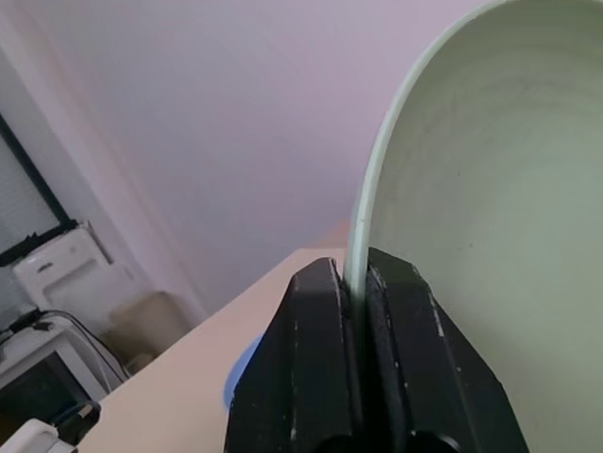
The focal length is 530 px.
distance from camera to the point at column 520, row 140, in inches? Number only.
5.5
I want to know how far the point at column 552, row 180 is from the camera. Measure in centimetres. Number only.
14.3
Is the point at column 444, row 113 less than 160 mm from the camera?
Yes
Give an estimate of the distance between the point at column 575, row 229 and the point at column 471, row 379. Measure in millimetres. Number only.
95
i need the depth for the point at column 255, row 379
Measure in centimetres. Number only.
6.6
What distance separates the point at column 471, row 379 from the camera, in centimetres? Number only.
6.5
